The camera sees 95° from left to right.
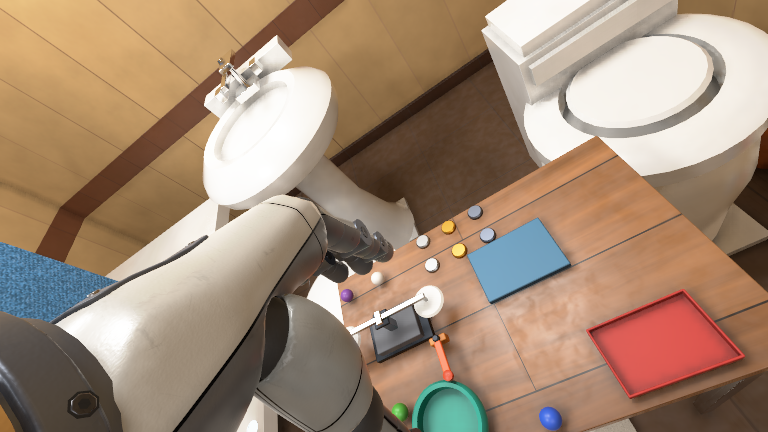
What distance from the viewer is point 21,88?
1.695 metres

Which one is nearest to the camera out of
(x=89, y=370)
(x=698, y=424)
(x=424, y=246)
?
(x=89, y=370)

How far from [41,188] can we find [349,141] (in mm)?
1846

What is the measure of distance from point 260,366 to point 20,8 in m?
2.243

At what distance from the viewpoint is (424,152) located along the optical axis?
2046 mm

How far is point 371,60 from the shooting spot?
197.4cm

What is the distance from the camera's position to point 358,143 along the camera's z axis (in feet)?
7.656

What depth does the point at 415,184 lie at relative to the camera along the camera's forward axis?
195.8 centimetres

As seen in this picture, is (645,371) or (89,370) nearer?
(89,370)

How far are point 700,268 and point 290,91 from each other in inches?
43.86

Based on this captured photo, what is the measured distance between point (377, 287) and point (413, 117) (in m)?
1.726

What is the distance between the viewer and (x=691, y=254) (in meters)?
0.480

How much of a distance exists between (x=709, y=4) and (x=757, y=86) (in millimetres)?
821

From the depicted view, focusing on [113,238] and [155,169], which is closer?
[155,169]

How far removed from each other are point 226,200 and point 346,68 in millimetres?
1167

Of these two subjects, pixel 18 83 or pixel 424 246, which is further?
pixel 18 83

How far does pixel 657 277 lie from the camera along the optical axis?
487mm

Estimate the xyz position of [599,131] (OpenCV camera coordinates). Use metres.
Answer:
(0.547, -0.214, 0.895)

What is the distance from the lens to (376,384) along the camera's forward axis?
0.631 m

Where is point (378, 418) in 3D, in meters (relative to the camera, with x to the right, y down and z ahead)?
(-0.002, 0.066, 0.114)

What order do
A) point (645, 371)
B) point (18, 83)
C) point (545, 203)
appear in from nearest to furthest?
point (645, 371)
point (545, 203)
point (18, 83)

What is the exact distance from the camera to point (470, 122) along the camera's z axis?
1967mm

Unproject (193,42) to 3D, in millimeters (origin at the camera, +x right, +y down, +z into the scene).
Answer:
(-927, -844, 1716)
